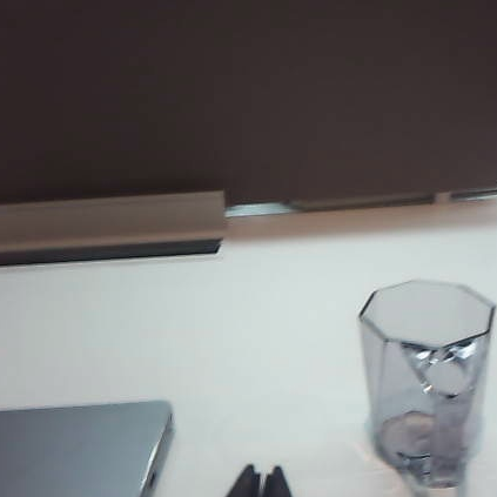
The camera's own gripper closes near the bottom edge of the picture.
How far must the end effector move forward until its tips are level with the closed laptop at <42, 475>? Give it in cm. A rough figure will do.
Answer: Something like 16cm.
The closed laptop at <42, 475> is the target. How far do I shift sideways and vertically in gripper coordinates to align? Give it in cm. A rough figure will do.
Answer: It's 16cm left and 20cm down in the gripper's frame.
